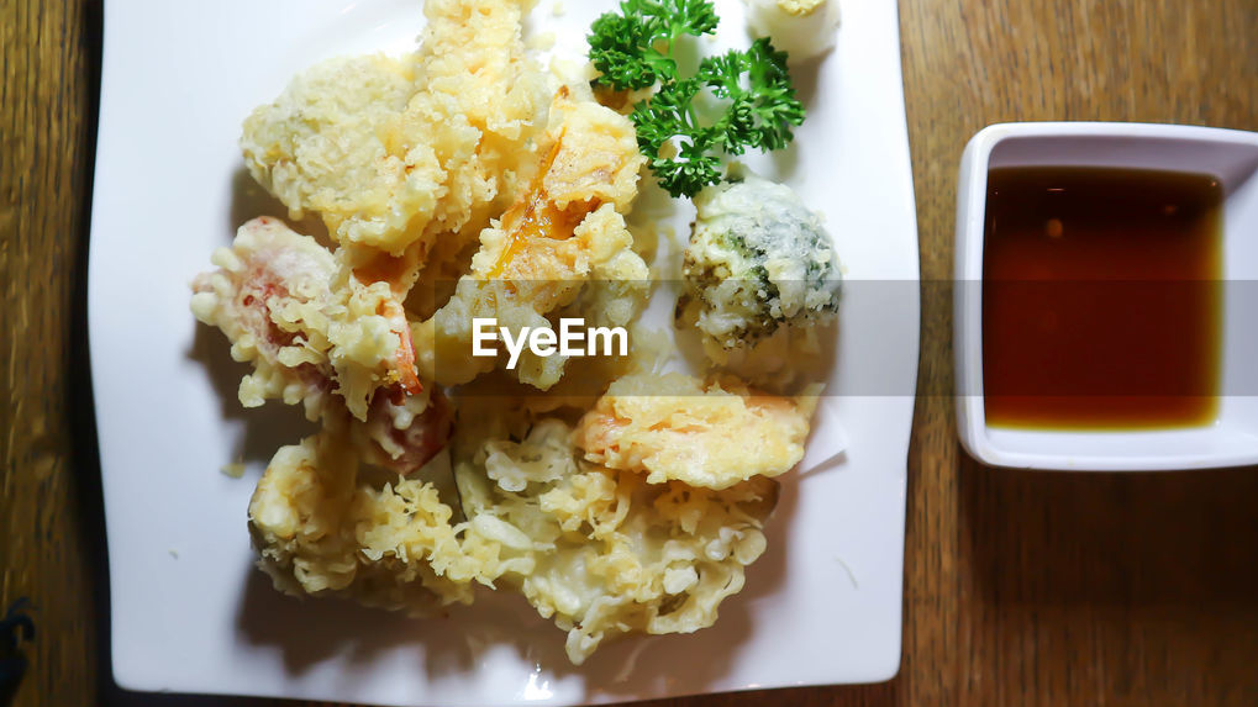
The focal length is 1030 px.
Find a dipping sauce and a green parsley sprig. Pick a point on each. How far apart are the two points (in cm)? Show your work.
Dipping sauce: pixel (1100, 299), depth: about 29.9 cm
Green parsley sprig: pixel (675, 94), depth: about 26.9 cm
Difference across the image: about 13.3 cm
Depth difference = 29.9 - 26.9 = 3.0 cm
Distance = sqrt(difference across the image^2 + depth difference^2) = sqrt(13.3^2 + 3.0^2) = 13.6 cm
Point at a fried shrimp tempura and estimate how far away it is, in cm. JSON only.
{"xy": [417, 119], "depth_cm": 24.7}
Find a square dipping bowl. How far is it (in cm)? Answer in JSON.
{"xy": [1241, 294], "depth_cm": 29.3}
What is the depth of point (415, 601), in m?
0.27
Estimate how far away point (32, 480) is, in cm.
30.1
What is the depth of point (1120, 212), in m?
0.29
